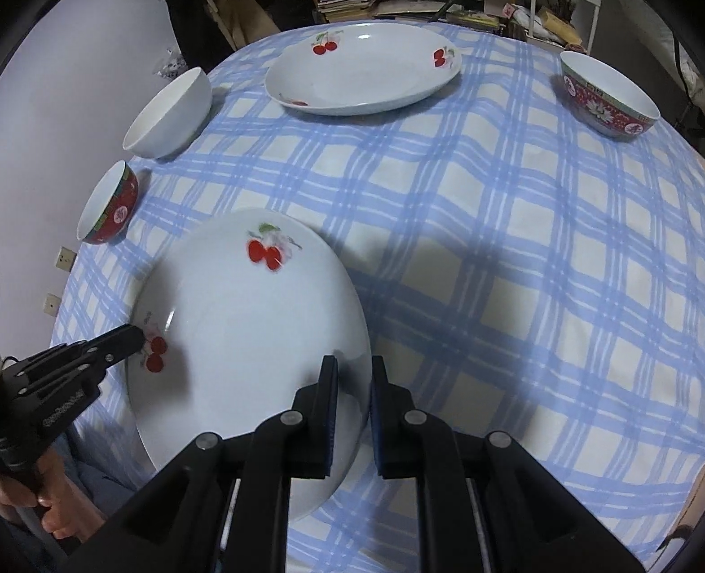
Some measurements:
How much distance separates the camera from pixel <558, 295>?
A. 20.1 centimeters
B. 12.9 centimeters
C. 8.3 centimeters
B
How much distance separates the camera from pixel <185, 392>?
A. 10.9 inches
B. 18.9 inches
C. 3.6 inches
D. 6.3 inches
D
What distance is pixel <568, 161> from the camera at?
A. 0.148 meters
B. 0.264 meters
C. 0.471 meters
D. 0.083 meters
A
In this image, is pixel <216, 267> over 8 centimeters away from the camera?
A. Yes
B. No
A
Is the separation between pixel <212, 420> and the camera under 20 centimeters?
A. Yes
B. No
A
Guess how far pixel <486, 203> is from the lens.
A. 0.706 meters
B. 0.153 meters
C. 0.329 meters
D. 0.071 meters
B
